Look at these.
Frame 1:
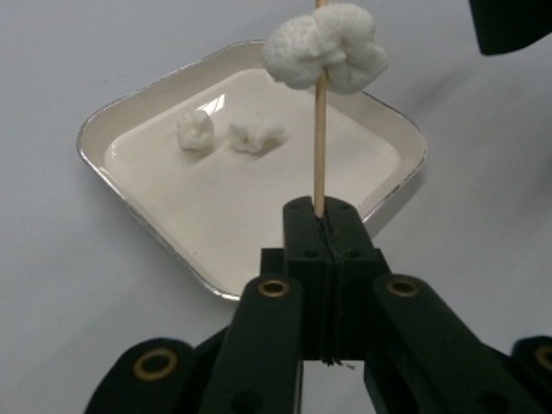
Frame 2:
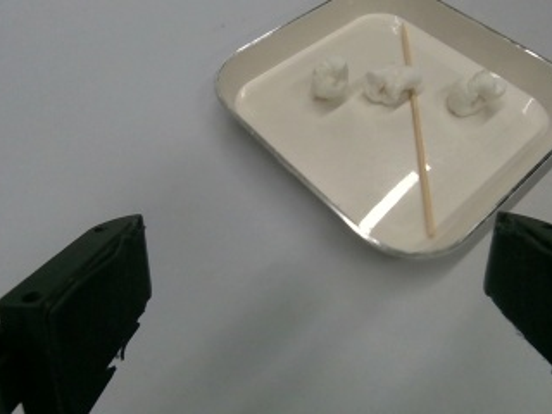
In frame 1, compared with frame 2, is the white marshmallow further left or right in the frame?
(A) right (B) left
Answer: B
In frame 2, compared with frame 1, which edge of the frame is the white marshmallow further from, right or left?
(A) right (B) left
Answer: B
